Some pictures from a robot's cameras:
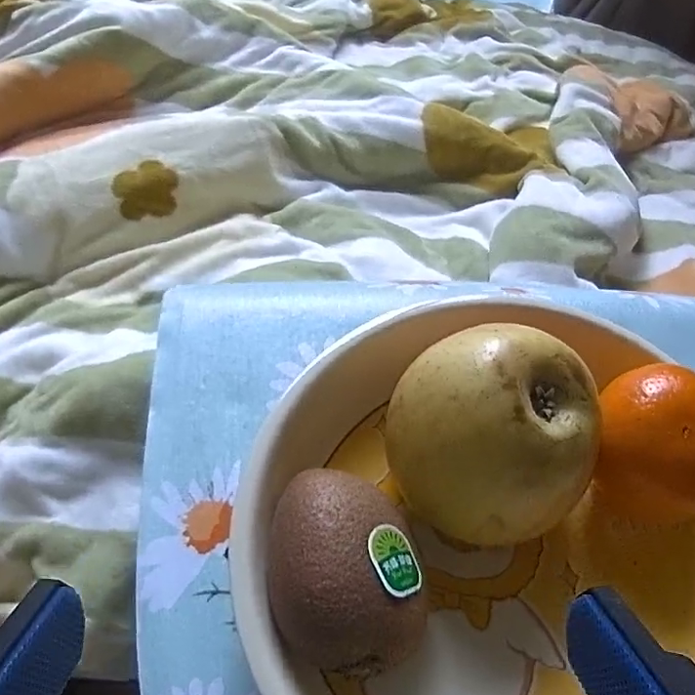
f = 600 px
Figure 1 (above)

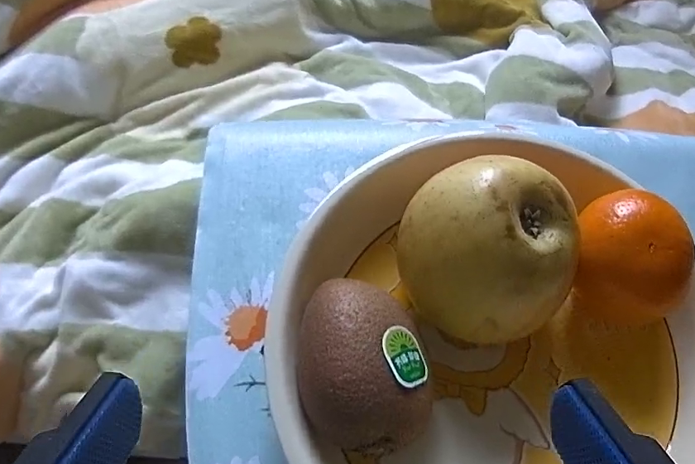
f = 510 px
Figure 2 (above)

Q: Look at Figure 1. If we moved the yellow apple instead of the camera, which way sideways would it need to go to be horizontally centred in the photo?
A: left
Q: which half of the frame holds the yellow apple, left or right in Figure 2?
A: right
